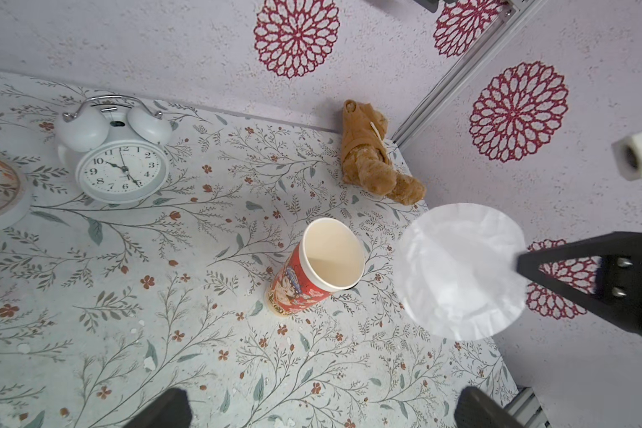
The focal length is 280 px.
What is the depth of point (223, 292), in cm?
41.2
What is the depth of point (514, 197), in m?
0.699
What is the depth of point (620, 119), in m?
0.534
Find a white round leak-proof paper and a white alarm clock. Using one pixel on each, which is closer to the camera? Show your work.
White round leak-proof paper: at (459, 285), depth ≈ 23.8 cm
White alarm clock: at (110, 138), depth ≈ 31.4 cm
Compare the depths: 23.8 < 31.4
Answer: white round leak-proof paper
